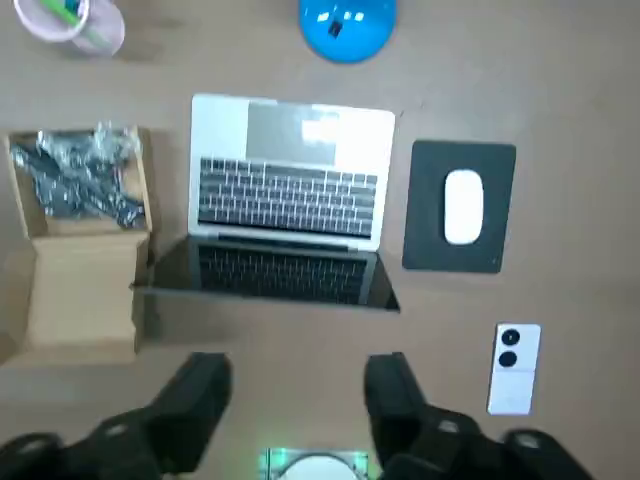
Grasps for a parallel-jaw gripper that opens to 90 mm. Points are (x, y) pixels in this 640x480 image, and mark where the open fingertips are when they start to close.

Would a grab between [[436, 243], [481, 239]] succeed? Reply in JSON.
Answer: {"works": false, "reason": "slips"}

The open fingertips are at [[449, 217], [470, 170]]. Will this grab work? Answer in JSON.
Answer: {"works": false, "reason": "finger_hits_object"}

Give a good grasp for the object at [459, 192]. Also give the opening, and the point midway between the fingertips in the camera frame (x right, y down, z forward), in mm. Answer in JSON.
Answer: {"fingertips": [[436, 208], [484, 205]], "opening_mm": 76, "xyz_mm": [216, -59, 608]}

